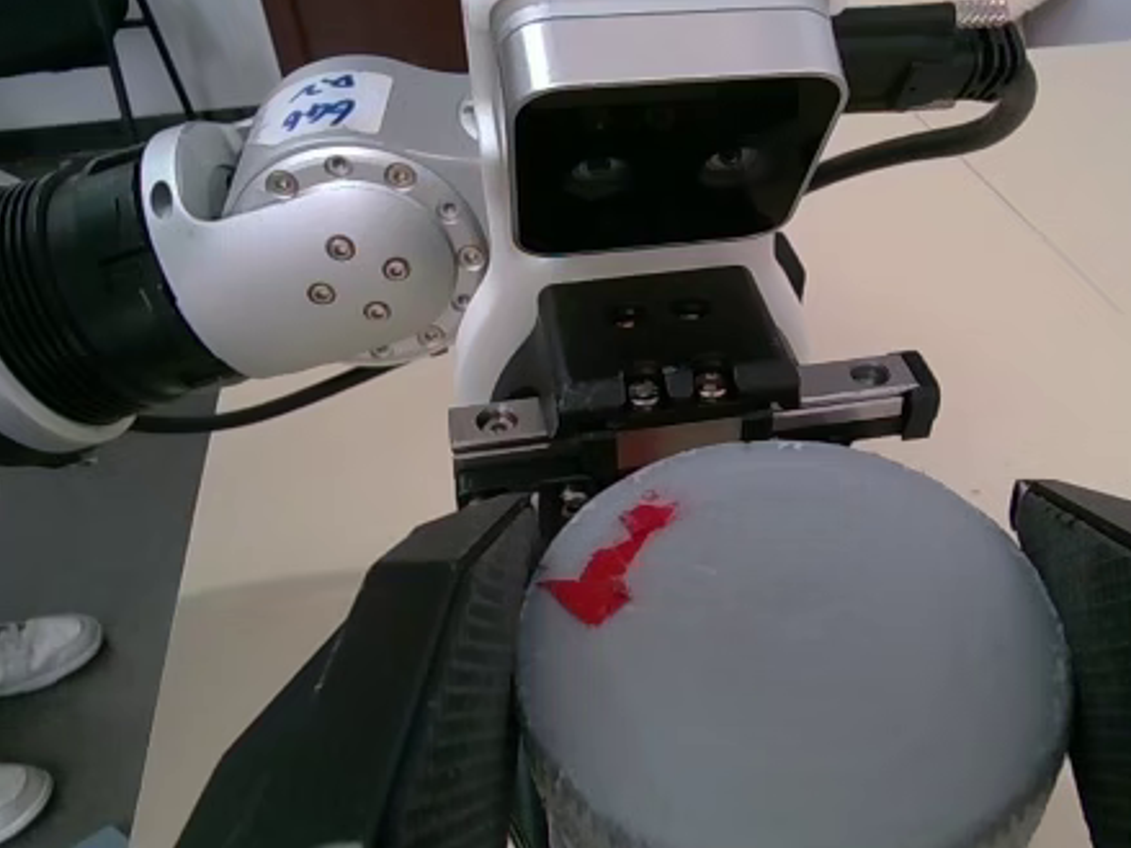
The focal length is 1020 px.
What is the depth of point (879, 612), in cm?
9.0
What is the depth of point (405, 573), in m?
0.079
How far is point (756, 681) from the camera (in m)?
0.085
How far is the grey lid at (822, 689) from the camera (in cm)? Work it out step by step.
Physical size ≈ 4.6 cm
Edges: (521, 689), (1067, 689)
Size in the image = 1067 − 521 = 546 px
Distance = focal length × physical size / size in the image = 1020 × 4.6 / 546 = 8.6 cm
